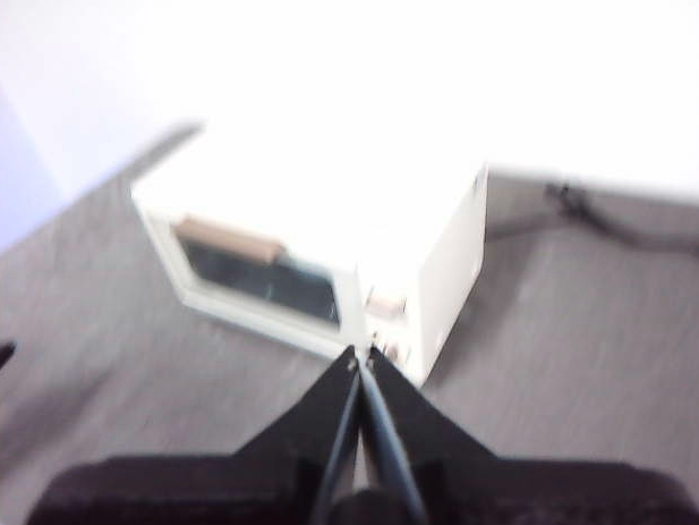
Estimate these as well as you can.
the oven at (331, 227) depth from viewpoint ... 49.0 centimetres.
point (615, 145) depth (from camera) ... 77.6 centimetres.
foreground pick, point (253, 375) vs point (326, 185) ... Point (326, 185).
point (152, 255) z-depth ... 83.0 centimetres.
viewer distance to point (295, 144) ... 61.9 centimetres.
sensor-to-point (318, 474) distance ... 7.2 centimetres.
viewer distance to point (605, 346) ... 59.6 centimetres.
true distance the oven at (331, 227) to point (318, 474) ... 42.3 centimetres.
